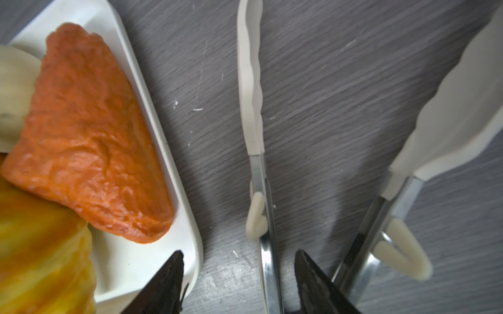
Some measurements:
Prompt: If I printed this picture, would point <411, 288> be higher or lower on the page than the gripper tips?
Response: In the picture, point <411, 288> appears lower than the gripper tips.

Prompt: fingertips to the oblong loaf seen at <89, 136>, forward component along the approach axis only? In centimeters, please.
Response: It's 2.7 centimeters.

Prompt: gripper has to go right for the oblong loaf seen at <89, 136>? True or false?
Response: False.

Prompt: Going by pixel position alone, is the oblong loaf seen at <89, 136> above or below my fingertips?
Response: In the frame, the oblong loaf seen at <89, 136> is above the fingertips.

